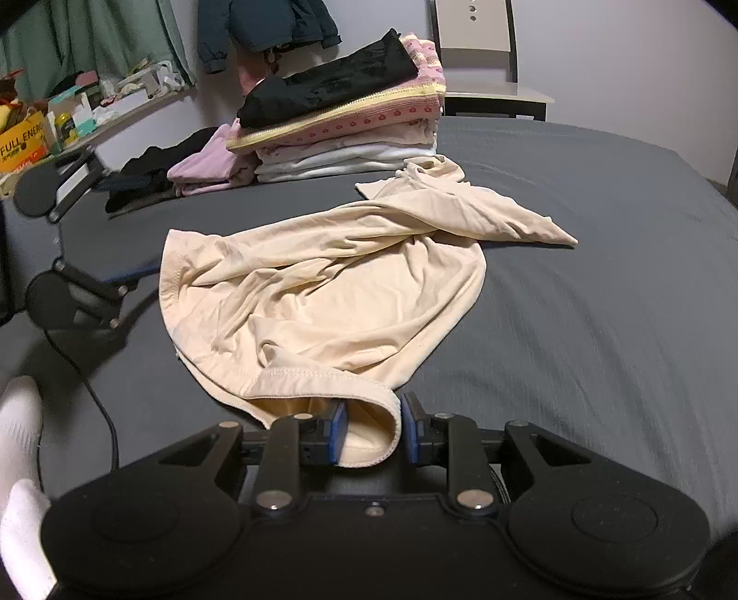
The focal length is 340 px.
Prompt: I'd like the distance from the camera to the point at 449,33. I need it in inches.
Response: about 39.8 in

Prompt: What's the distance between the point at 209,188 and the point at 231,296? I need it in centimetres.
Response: about 30.3 cm

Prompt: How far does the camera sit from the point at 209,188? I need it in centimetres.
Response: about 40.5 cm

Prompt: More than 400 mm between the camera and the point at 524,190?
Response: no

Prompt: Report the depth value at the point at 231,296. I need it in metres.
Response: about 0.196 m

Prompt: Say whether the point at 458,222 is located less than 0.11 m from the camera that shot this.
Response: no

